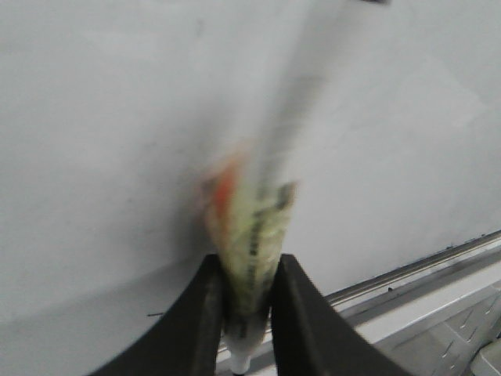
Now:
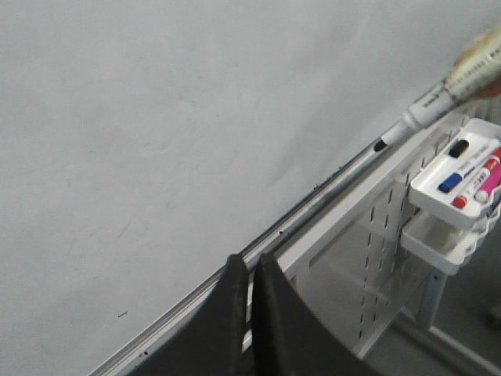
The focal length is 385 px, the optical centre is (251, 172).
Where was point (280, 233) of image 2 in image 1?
[389, 289]
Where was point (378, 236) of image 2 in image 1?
[457, 348]
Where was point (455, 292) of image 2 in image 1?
out of view
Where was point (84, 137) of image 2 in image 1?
out of view
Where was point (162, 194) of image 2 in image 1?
[300, 144]
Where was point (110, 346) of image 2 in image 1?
hidden
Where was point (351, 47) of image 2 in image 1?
out of view
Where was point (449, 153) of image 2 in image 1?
out of view
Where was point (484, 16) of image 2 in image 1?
out of view
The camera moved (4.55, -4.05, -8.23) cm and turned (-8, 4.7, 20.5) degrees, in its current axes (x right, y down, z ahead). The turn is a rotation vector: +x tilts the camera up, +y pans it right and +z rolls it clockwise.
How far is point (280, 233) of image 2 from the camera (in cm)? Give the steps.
Match in image 1: (389, 289)
Lens distortion: small
With the camera's turn undone = (389, 289) rotated by (8, -4.7, -20.5) degrees = (373, 184)
Parallax in x = 373 - 280 = 93 px
Pixels from centre = 373 - 251 = 122 px
Depth = (focal length × move right - pixels from centre × move ahead) / parallax = (385 × 4.55 - 122 × (-8.23)) / 93 = (1751.75 - (-1004.06)) / 93 = 2755.81 / 93 = 29.6 cm
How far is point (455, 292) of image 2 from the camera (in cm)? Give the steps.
Match in image 1: out of view, so can't triangulate
Estimated depth ≈ 122.1 cm
